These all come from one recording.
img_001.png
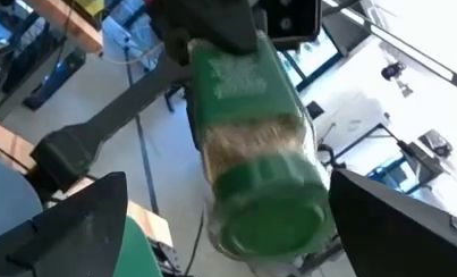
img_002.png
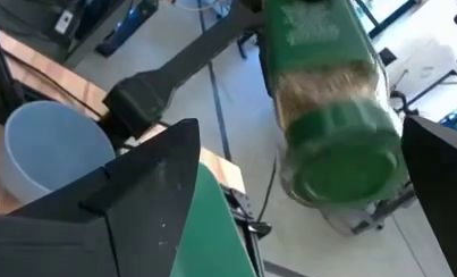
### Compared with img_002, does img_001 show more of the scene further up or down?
up

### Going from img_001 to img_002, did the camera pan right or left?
left

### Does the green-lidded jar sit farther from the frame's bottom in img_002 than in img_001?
yes

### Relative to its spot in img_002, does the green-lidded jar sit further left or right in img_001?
left

